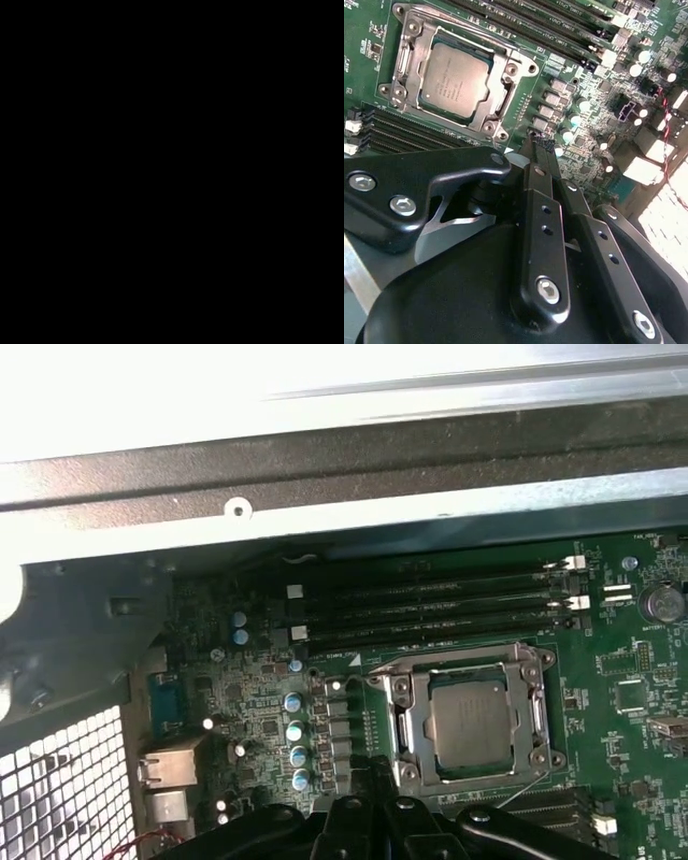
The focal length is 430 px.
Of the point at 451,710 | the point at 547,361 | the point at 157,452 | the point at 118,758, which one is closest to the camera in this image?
the point at 157,452

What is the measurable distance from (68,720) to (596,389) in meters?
0.32

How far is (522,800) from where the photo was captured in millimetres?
227

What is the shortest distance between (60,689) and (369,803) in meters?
0.09

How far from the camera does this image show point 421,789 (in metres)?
0.22

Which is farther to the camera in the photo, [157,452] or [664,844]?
[664,844]

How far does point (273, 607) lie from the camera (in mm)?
226

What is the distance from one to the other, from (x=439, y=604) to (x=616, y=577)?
0.330 feet

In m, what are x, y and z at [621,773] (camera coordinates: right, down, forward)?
(0.152, 0.091, 0.231)

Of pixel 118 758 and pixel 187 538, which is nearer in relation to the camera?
pixel 187 538

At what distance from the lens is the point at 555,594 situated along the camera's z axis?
0.735ft

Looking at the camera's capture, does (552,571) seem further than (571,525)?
Yes

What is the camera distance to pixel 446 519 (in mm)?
81

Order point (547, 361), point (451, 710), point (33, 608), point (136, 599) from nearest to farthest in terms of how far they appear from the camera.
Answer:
1. point (33, 608)
2. point (136, 599)
3. point (451, 710)
4. point (547, 361)

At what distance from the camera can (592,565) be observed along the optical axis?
231 mm

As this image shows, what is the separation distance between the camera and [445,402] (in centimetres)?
24.7

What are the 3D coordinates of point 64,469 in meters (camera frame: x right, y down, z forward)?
(-0.051, -0.025, 0.076)

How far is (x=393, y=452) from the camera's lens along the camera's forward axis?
0.254ft

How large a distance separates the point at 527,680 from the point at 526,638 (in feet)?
0.07

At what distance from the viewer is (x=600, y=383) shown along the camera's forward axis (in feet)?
0.81

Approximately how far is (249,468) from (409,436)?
0.03m

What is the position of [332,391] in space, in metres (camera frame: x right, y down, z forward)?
(-0.007, -0.126, 0.247)

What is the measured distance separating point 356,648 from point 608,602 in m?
0.14
